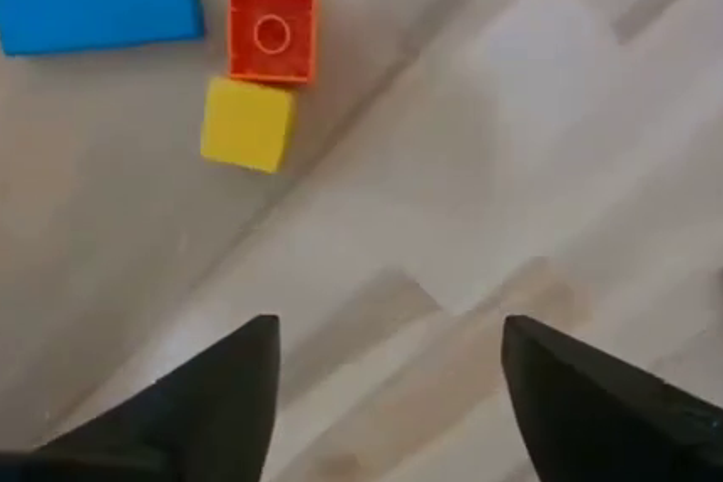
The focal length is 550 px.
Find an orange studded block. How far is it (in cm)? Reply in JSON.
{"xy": [273, 10], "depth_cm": 19.3}
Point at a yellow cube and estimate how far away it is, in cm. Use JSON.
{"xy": [250, 108], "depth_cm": 19.6}
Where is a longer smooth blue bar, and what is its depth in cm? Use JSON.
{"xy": [120, 9], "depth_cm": 19.9}
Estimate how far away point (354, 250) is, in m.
0.246
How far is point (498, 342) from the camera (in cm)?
26.1
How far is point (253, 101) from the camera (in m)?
0.195
